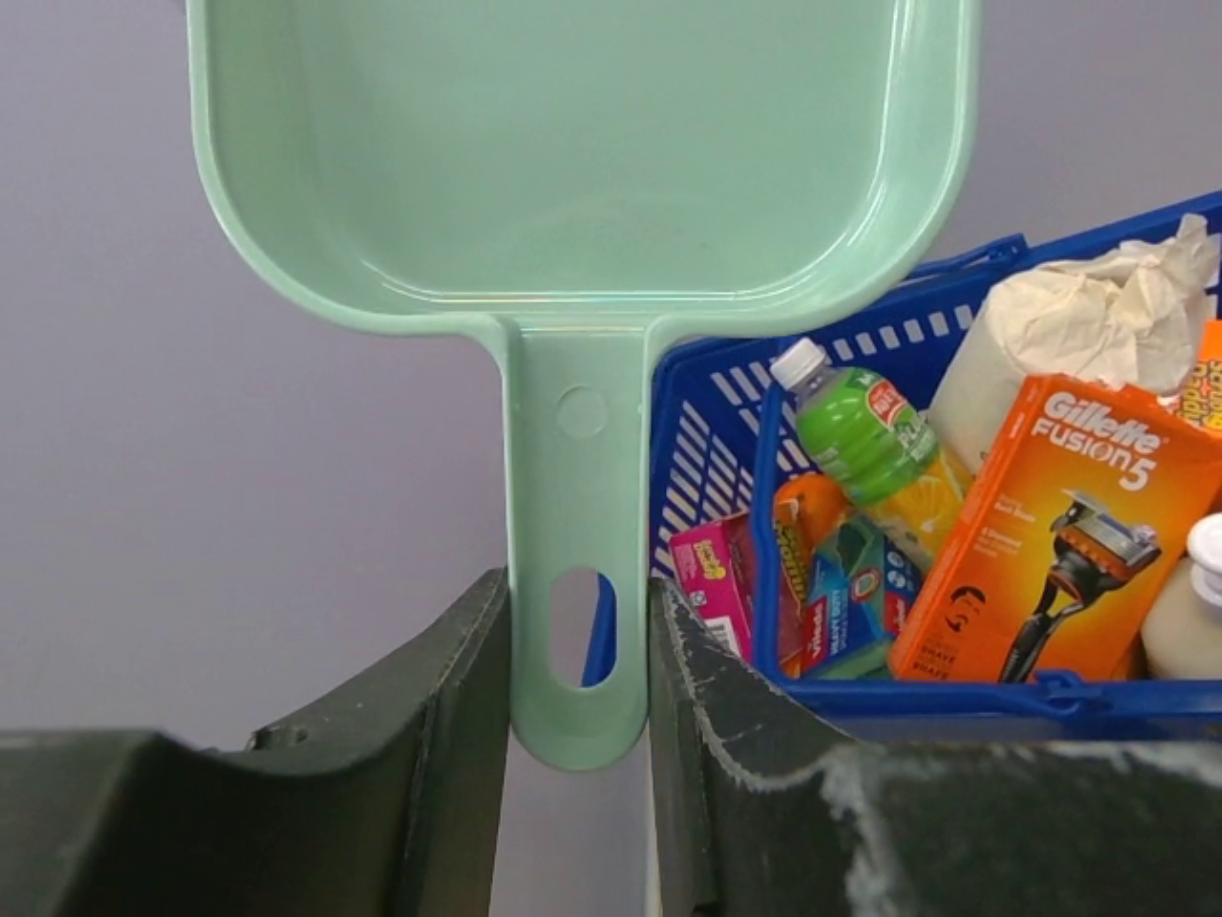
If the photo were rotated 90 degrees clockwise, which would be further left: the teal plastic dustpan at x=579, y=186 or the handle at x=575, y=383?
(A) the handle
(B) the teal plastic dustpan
A
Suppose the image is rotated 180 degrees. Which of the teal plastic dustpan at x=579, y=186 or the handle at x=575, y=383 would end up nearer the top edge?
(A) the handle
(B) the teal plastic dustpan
A
